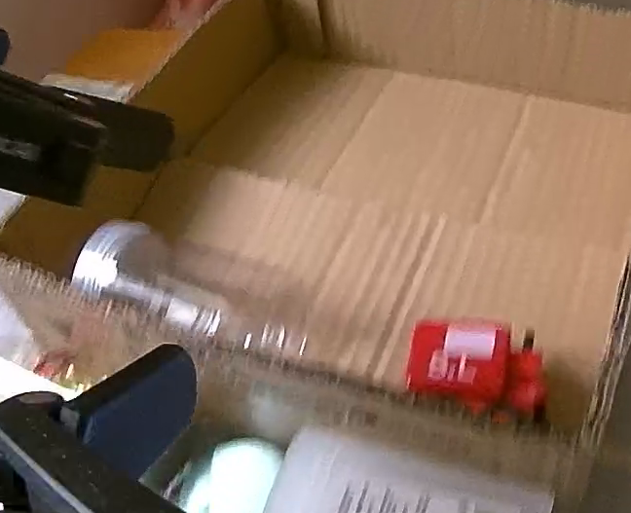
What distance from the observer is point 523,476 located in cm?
20.5

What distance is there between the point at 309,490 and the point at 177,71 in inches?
9.50

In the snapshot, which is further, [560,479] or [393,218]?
[393,218]

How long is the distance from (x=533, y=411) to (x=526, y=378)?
0.013 m

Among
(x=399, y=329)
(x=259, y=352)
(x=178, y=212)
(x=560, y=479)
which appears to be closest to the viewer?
(x=560, y=479)

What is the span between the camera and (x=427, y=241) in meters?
0.323

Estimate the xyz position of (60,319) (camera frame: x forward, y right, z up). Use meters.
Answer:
(0.281, -0.104, -0.027)

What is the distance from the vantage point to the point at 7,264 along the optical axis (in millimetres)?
275

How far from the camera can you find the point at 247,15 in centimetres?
40.9

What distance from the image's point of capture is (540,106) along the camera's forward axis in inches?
15.03

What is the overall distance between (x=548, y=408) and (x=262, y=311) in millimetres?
128

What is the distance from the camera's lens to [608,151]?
0.348 meters

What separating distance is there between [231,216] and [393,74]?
140 millimetres

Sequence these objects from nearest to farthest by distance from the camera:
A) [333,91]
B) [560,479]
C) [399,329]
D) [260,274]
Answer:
[560,479]
[399,329]
[260,274]
[333,91]

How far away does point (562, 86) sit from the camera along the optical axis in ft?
1.233

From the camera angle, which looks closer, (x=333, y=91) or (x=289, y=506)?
(x=289, y=506)

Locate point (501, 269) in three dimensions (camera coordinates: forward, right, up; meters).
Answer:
(0.305, 0.080, -0.006)

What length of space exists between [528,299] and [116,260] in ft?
0.554

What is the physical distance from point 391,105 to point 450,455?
0.780 feet

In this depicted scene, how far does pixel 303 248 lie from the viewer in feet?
1.092

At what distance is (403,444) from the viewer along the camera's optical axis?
0.724 ft

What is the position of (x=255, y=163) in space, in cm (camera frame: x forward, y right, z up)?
(38.5, -3.2, 4.9)
